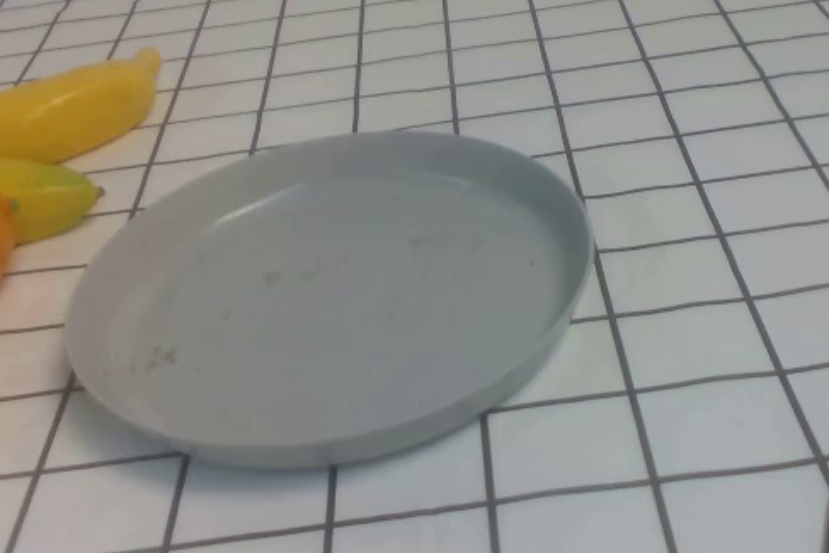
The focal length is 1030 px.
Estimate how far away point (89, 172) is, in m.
0.490
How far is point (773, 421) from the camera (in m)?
0.320
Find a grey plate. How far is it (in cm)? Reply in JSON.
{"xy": [327, 302], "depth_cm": 38.9}
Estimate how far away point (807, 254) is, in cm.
38.4
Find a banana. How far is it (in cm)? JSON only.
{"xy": [55, 118], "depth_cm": 48.1}
